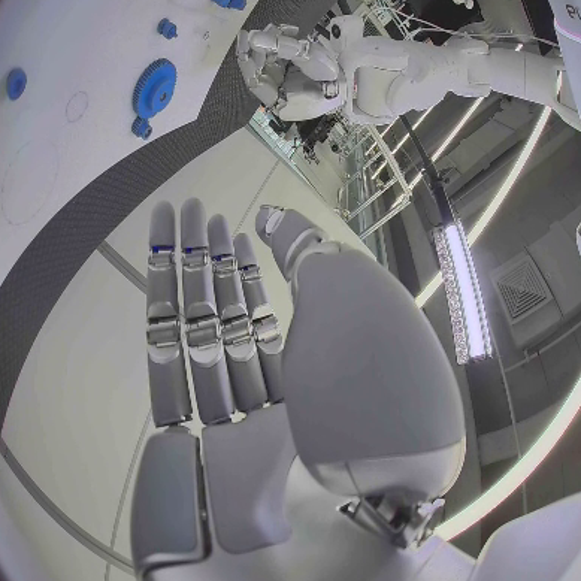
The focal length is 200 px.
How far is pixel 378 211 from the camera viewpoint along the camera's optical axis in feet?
6.726

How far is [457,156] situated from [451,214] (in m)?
2.211

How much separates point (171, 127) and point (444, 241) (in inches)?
29.72

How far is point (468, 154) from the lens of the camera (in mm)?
1568

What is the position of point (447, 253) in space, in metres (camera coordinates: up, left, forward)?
(0.092, -0.499, 0.517)

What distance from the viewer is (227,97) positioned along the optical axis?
1.202 feet

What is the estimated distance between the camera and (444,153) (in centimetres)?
184.3

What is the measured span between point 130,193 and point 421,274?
218.8 cm

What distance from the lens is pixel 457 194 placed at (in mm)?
1674

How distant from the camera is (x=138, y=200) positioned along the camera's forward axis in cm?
30.5

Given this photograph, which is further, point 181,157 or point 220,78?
point 181,157

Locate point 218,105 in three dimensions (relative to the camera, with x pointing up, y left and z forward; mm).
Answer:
(324, 164, 356)

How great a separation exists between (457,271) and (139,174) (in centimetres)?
80.4

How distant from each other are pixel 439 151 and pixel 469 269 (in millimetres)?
2288

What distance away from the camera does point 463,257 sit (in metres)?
0.476

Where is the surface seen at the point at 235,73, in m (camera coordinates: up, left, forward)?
(0.347, 0.119, 0.307)

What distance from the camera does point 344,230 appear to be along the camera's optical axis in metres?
1.216

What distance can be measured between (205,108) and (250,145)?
29.04 inches

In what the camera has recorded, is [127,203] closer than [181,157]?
Yes

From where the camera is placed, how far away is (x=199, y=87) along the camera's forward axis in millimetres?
241
